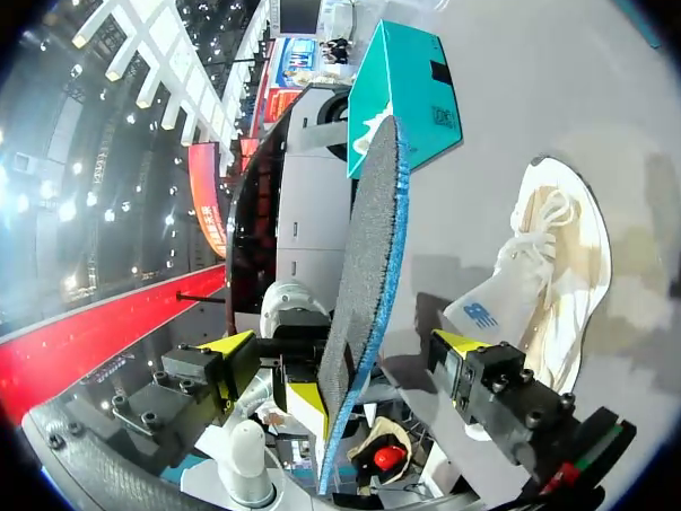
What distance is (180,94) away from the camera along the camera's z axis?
4233mm

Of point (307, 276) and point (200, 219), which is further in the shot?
point (200, 219)

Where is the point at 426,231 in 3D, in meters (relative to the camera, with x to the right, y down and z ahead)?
(0.189, -0.052, 0.505)

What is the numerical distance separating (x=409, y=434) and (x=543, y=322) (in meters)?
2.009

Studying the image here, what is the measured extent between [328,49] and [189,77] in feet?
13.107

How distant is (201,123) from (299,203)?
5991 mm

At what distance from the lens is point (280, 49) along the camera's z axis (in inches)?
221.10

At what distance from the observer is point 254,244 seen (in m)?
2.525

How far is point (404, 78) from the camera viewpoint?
325 millimetres

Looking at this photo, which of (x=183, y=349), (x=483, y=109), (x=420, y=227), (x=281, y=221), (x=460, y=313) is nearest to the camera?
(x=183, y=349)

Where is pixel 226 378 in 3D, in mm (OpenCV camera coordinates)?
(-45, 49, 79)

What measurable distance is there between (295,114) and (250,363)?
2.953m

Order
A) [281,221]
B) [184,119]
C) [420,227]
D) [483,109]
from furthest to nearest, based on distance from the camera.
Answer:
[184,119], [281,221], [420,227], [483,109]

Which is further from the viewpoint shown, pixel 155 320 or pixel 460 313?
pixel 155 320

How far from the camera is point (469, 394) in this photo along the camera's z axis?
0.226 ft

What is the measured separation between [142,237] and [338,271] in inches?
192.00

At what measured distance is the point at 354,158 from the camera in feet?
2.174

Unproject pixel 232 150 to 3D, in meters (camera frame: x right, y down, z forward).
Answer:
(-3.152, -3.018, 5.959)

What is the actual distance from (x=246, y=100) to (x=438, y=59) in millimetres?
7940

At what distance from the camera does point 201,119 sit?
5.532 m

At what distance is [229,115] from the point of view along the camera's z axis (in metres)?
5.980

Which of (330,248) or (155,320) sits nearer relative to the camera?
(330,248)

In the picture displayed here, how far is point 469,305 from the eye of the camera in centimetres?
15.3
